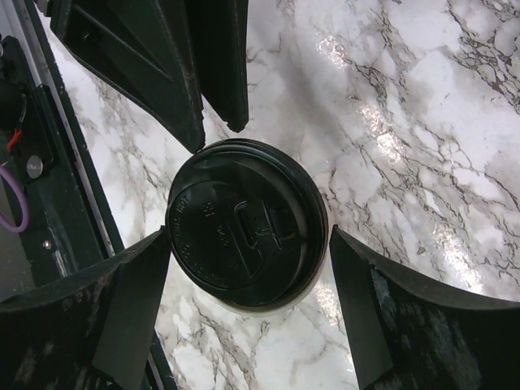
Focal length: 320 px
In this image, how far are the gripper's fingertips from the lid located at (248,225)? 0.6 cm
